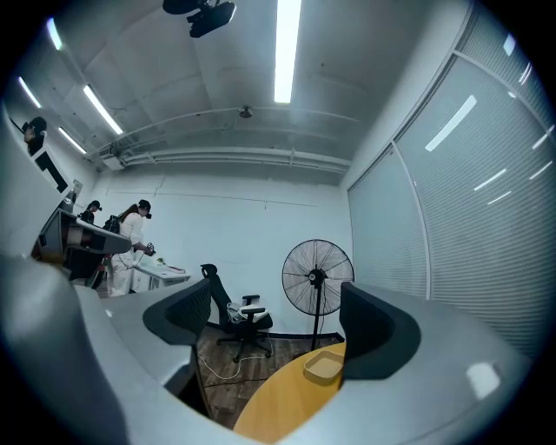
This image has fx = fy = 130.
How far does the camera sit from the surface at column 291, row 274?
1.34 m
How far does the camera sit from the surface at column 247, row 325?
1.10 m
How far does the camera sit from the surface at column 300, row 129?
1.93 m
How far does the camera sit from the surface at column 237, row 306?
1.35 m
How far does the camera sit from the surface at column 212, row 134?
2.24 m
